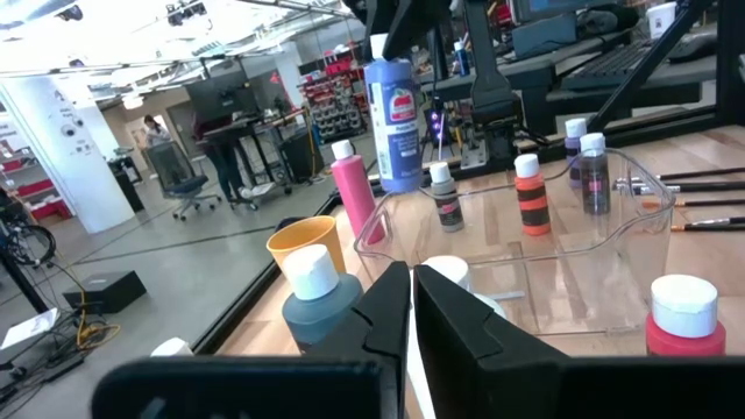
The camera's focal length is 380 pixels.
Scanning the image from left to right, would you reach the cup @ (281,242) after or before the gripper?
Before.
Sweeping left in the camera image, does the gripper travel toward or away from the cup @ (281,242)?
Toward.
